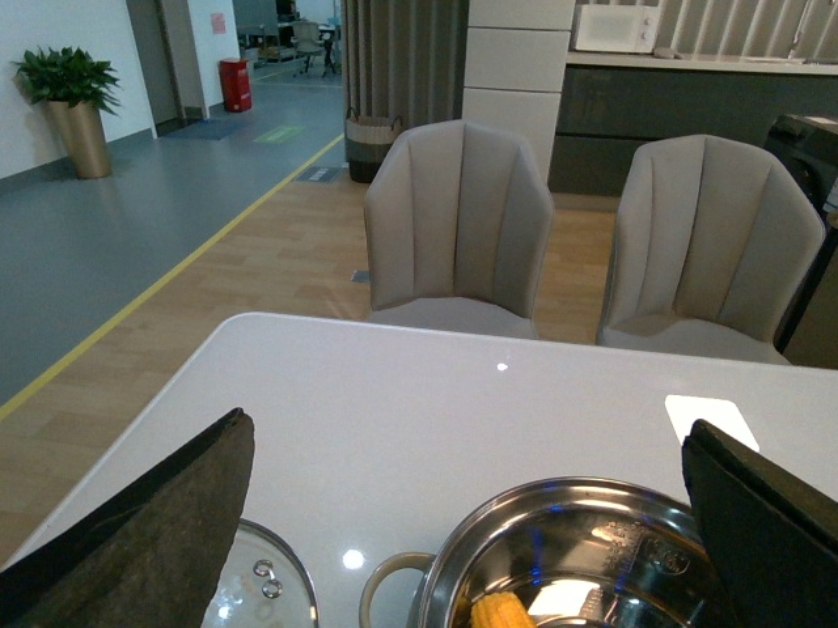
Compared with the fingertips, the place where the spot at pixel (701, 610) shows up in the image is lower.
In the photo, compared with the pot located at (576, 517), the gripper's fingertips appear higher.
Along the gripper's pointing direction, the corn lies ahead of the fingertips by 127 millimetres.
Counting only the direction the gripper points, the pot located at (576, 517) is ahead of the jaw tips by 171 millimetres.
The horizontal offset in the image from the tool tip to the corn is 49 millimetres right.
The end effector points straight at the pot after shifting 103 millimetres right and 233 millimetres down.
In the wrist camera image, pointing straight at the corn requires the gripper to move down.
